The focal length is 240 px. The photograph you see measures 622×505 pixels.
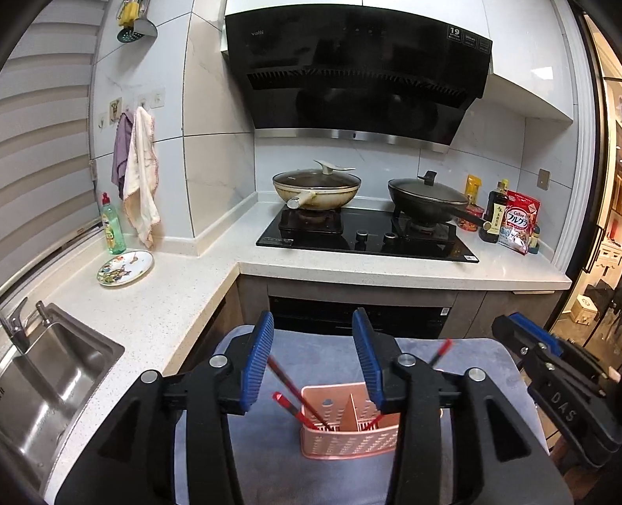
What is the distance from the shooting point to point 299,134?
98.5 centimetres

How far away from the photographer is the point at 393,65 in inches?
22.72

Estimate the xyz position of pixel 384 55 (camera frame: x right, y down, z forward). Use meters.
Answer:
(0.232, -0.626, 0.551)

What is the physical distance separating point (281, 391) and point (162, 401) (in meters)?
0.372

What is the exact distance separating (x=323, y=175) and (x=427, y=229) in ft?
1.469

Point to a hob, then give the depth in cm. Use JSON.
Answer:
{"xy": [366, 236], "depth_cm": 76.3}

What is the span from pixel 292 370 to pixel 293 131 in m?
0.944

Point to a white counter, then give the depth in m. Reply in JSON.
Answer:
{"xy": [162, 303], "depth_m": 0.484}

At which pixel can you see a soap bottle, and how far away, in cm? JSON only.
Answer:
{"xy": [113, 228], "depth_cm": 63.6}

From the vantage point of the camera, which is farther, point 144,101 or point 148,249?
point 148,249

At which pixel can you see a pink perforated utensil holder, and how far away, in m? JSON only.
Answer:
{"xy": [350, 437], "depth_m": 0.214}

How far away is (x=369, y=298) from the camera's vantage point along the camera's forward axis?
0.688 m

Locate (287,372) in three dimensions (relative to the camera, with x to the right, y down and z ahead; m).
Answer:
(-0.045, 0.230, 0.421)

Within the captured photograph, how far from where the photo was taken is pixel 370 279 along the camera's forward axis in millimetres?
647

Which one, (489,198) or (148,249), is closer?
(148,249)

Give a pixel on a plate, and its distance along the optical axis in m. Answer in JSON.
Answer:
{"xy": [124, 268], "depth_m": 0.581}

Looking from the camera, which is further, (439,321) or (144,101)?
(439,321)

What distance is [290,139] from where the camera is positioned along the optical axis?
1050 mm

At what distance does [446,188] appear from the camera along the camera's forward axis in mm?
779

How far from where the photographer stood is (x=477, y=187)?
0.979 m

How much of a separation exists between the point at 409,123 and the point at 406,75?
0.903 feet

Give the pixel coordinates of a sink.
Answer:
(48, 390)

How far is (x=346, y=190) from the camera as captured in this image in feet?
2.559
